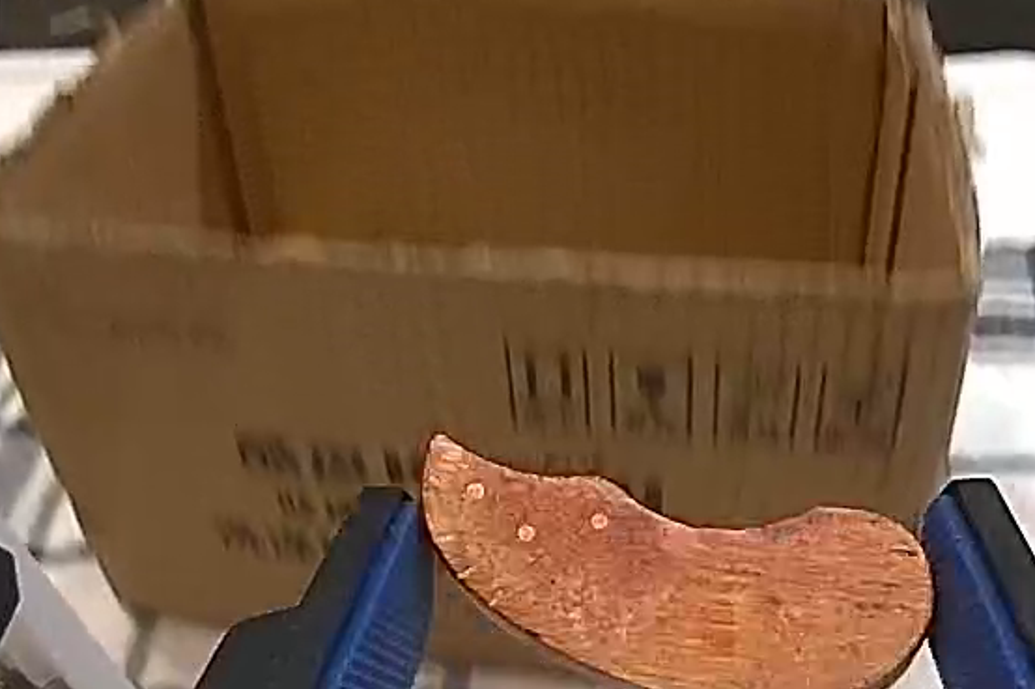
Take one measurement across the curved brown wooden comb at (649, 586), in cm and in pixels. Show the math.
True size ≈ 5.1 cm
Edges: (431, 549), (926, 635)
Size in pixels = √((926 - 431)² + (635 - 549)²) = 502 px
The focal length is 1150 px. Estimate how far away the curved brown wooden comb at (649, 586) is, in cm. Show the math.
Depth = focal length × true size / size in pixels = 1150 × 5.1 / 502 = 11.7 cm
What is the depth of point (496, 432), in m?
0.249
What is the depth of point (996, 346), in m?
0.435
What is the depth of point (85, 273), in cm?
23.6
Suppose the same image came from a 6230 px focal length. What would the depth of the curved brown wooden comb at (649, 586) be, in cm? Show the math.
Depth = focal length × true size / size in pixels = 6230 × 5.1 / 502 = 63.3 cm
